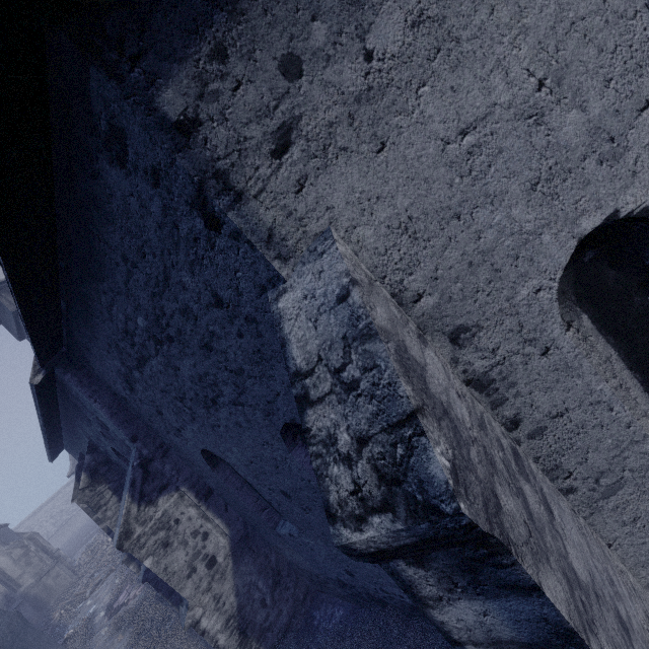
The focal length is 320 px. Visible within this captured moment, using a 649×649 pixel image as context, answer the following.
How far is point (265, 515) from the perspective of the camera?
20.0 ft

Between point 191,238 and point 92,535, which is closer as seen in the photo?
point 191,238

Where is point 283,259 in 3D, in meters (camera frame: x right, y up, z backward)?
(-0.28, 0.45, -2.21)

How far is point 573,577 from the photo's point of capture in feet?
5.34

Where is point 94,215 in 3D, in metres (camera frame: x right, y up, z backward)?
(-2.13, 1.01, -3.01)

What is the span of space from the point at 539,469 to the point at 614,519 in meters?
0.74

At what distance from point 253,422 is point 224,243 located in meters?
2.29

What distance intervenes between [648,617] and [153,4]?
5039 mm

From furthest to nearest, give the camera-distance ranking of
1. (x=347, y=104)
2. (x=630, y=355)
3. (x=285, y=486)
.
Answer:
(x=285, y=486) > (x=630, y=355) > (x=347, y=104)

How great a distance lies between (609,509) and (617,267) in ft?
6.02

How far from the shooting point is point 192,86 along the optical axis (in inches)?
80.3

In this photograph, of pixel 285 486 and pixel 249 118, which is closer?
pixel 249 118

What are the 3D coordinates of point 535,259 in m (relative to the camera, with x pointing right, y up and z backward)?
(1.42, 0.44, -2.17)

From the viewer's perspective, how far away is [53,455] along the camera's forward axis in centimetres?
1406

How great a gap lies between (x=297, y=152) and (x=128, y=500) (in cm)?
675

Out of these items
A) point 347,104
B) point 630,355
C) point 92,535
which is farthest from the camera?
point 92,535

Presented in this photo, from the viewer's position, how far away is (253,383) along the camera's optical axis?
3307mm

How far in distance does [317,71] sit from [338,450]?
2236 millimetres

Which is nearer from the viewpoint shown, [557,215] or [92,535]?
[557,215]

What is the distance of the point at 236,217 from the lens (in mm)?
2172

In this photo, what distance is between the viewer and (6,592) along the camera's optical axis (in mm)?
22312

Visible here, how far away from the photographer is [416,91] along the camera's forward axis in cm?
202

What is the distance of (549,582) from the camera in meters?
1.40
